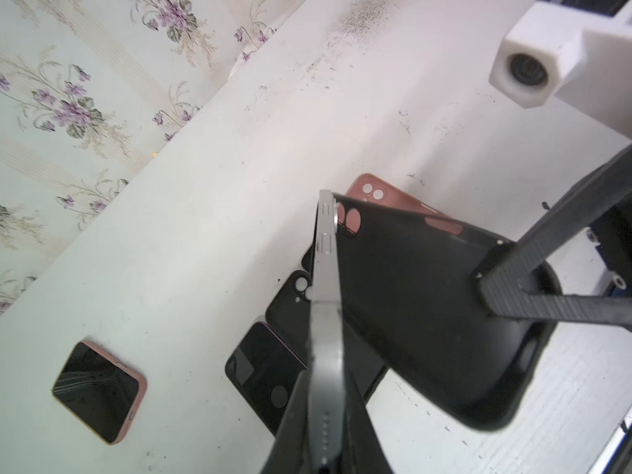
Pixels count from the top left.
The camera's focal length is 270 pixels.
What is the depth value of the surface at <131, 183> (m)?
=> 0.529 m
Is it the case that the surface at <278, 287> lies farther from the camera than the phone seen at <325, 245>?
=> Yes
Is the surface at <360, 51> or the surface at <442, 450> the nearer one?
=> The surface at <442, 450>
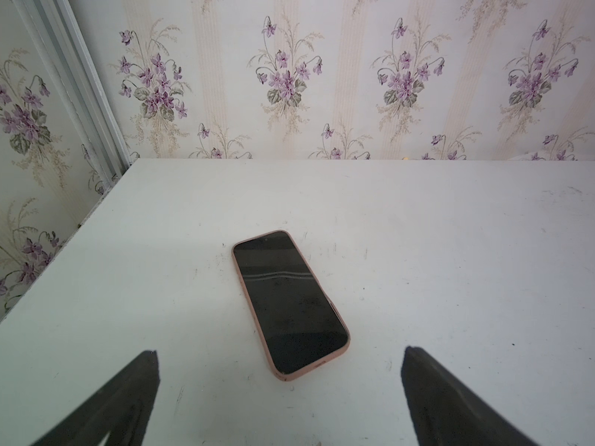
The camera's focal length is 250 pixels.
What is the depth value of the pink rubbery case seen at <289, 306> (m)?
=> 0.242 m
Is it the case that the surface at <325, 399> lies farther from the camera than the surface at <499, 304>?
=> No
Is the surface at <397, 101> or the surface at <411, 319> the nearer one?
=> The surface at <411, 319>
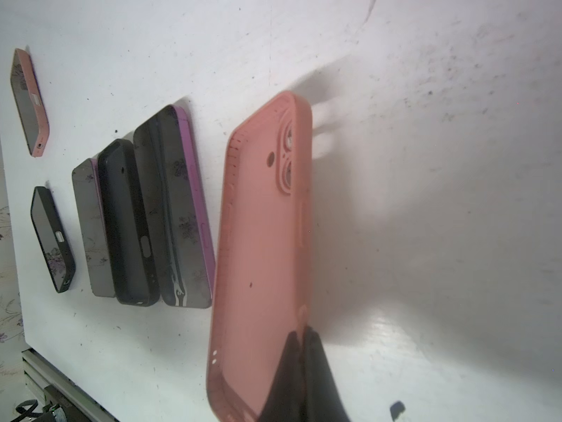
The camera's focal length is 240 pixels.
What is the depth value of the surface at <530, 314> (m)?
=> 0.083 m
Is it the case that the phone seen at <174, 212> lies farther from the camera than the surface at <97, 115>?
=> No
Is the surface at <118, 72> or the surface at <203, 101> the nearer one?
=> The surface at <203, 101>
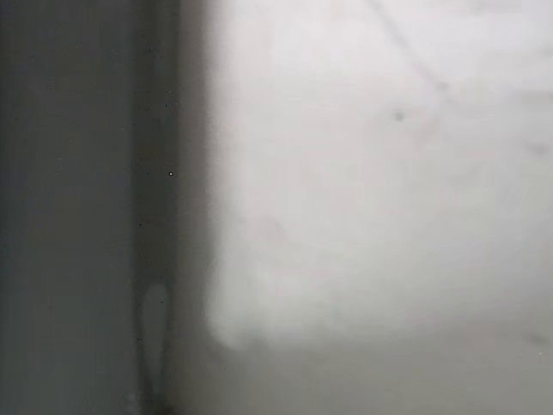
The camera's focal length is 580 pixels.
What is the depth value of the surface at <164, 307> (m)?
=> 0.095 m
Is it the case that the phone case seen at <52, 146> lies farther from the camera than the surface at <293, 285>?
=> Yes
